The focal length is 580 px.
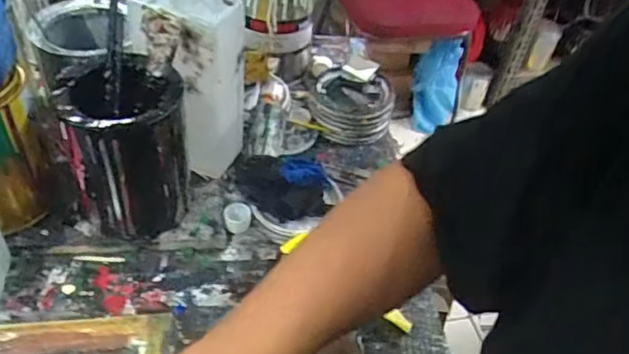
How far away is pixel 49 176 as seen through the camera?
0.599m

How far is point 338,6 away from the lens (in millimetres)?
2104

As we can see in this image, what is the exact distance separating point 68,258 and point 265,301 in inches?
11.67

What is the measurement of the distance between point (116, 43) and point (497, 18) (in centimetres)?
181.8

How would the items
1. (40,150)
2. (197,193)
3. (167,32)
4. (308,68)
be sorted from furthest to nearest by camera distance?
(308,68) > (197,193) > (40,150) > (167,32)

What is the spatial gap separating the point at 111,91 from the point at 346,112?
288 mm

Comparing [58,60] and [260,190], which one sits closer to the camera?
[58,60]

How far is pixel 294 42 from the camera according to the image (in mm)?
777

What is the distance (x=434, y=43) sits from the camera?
205.9cm

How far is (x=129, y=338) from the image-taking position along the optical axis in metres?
0.434

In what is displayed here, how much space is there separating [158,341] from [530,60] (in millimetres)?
2111

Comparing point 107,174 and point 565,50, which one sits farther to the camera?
point 565,50

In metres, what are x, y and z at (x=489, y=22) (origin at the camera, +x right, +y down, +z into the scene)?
(0.637, -0.559, 2.107)

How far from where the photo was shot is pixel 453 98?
2.204 metres

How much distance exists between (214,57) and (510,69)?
1.917 m

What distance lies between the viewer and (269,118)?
2.150 ft

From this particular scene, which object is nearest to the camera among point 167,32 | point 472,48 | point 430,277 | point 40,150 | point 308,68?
point 430,277

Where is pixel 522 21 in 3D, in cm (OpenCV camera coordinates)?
(73.7, -55.0, 206.1)

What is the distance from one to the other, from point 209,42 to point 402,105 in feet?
5.349

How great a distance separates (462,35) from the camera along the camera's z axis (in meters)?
2.052

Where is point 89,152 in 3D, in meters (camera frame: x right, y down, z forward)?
(-0.190, -0.021, 0.489)

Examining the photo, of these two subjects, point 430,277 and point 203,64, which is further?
point 203,64

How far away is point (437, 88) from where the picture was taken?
2139 millimetres
